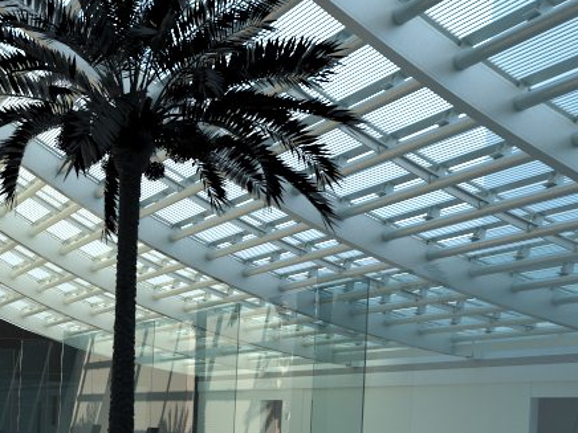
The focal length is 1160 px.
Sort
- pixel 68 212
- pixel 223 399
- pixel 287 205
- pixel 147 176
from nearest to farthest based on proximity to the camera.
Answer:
pixel 223 399, pixel 147 176, pixel 287 205, pixel 68 212

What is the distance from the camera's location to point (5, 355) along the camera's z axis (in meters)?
23.0

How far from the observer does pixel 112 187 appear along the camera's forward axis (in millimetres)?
14857

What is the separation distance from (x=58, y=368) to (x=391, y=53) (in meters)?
8.69

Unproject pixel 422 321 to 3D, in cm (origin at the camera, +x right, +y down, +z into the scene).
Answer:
(109, 86, 961)

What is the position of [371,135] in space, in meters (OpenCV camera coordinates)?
(1.19, -1.14, 17.70)

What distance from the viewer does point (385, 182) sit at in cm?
1960

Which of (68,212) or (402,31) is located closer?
(402,31)

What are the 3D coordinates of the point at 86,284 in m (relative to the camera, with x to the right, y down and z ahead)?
(-6.08, 1.99, 34.76)

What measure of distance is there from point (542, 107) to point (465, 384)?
6979mm

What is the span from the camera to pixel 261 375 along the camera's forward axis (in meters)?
12.3

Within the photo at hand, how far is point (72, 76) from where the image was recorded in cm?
1296

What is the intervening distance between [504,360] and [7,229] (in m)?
23.5

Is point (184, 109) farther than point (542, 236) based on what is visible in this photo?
No

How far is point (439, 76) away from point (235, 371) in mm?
4425

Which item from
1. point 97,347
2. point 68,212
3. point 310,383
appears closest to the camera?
point 310,383

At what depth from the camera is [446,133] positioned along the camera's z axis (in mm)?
16302

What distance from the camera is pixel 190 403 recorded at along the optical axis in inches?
552

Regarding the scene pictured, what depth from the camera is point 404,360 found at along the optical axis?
976 cm

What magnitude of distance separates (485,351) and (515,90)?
6.86 meters

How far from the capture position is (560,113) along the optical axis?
15.5 m

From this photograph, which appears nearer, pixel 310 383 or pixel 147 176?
pixel 310 383

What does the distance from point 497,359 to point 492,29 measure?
6.67 m
